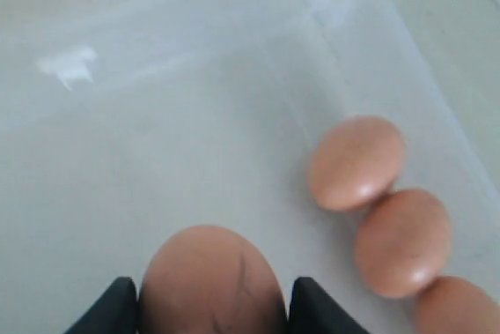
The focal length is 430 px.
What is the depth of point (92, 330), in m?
0.088
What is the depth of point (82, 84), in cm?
25.1
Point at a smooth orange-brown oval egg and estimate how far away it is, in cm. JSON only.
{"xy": [458, 317], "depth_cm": 20.6}
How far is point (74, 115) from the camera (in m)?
0.247
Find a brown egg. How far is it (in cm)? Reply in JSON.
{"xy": [213, 315], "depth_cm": 10.1}
